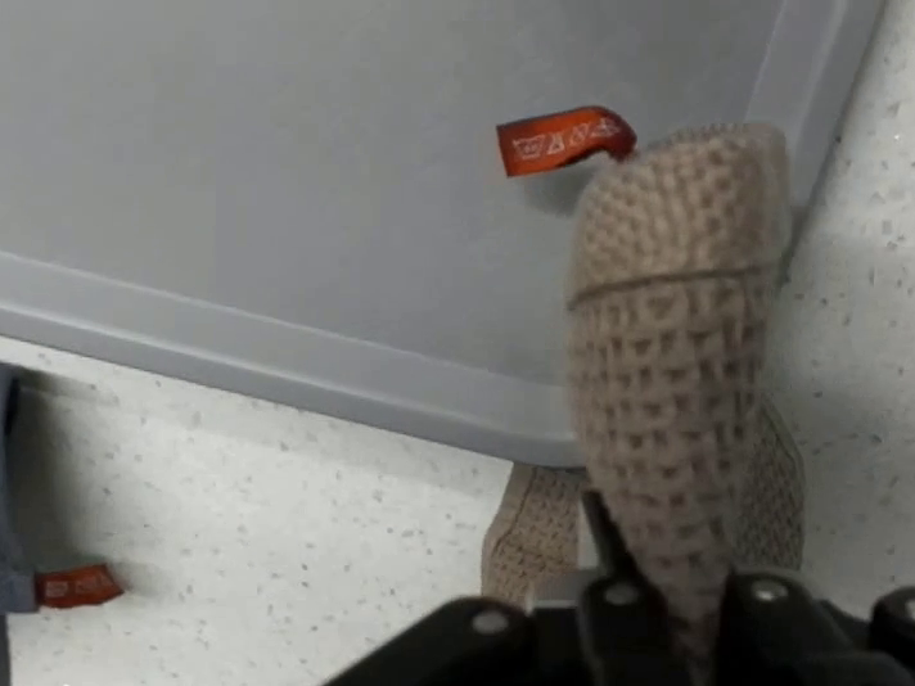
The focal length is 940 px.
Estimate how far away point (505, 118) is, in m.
0.258
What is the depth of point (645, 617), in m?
0.118
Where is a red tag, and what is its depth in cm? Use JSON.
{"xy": [545, 143], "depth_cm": 24.2}
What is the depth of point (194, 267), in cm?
28.5
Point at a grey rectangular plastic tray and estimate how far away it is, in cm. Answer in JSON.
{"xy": [180, 188], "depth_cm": 27.6}
